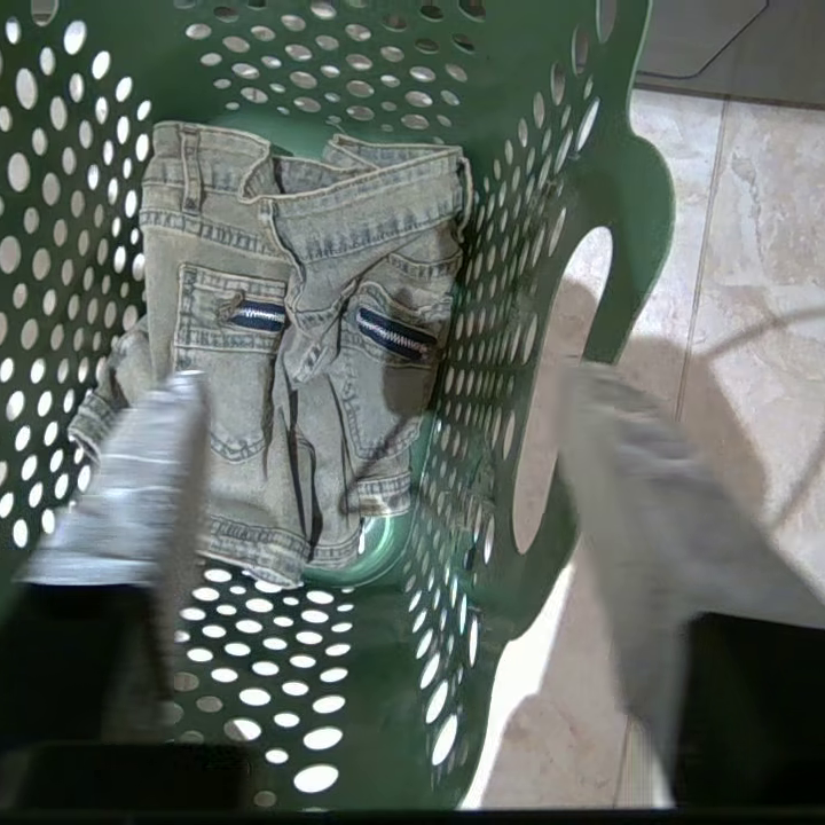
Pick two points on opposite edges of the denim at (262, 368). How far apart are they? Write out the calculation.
Physical span ≈ 26.7 cm
Opposite edges: (220, 560), (308, 159)
Span in pixels = √((308 - 220)² + (560 - 159)²) = 411 px
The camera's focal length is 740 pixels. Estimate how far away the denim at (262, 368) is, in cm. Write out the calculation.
Distance = focal length · physical span / span in pixels = 740 · 26.7 / 411 = 48.1 cm
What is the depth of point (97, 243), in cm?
45.2
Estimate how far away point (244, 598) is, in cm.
47.8
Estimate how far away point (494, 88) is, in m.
0.399
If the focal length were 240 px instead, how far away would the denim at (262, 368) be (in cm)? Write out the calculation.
Distance = focal length · physical span / span in pixels = 240 · 26.7 / 411 = 15.6 cm
